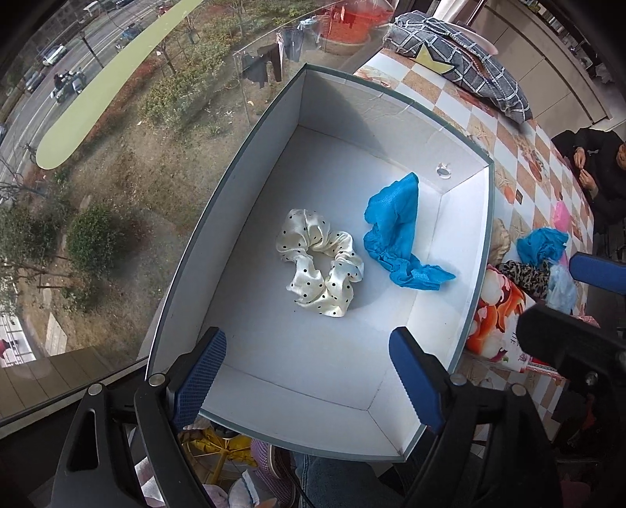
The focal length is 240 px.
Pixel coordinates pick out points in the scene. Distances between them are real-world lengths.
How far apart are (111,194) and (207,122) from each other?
0.762 m

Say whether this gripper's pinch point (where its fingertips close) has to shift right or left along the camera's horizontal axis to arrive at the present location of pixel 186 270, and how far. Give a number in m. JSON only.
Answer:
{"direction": "left", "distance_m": 0.074}

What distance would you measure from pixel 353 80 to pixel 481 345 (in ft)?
0.900

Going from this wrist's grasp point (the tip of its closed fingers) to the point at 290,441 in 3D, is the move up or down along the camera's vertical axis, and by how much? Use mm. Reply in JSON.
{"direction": "down", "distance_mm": 83}

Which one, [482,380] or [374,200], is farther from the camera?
[482,380]

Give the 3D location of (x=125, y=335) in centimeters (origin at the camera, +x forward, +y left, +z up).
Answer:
(103.3, 103.0, -38.7)

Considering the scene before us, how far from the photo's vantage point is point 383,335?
23.6 centimetres

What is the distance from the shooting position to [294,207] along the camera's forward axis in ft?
0.785

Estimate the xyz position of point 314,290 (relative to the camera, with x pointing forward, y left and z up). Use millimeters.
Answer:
(193, -6, -19)

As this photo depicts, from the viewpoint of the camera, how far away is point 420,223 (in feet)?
0.826

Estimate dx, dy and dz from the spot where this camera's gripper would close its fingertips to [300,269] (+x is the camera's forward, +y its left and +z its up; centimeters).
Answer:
(6.1, 0.5, 3.2)

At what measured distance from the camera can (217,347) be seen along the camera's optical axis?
10.0 cm

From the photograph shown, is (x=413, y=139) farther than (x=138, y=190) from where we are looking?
No

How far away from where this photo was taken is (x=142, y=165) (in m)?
1.116

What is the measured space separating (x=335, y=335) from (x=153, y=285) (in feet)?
3.882

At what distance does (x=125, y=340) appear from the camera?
40.56 inches

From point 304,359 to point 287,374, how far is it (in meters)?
0.023

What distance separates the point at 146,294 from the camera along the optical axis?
1064mm

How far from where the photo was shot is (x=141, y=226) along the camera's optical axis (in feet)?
3.564

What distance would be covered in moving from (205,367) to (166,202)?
131.3 centimetres

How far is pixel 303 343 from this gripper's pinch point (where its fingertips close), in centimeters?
10.5

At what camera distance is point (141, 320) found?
1054 mm

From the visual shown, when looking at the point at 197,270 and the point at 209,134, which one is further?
the point at 209,134

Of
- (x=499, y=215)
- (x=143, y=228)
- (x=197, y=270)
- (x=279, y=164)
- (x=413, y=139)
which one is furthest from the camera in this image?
(x=143, y=228)

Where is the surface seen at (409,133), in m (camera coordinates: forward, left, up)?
(0.199, -0.103, 0.134)

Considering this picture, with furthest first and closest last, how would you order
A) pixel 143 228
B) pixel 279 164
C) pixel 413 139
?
pixel 143 228
pixel 279 164
pixel 413 139

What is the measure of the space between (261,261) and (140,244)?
1.218 m
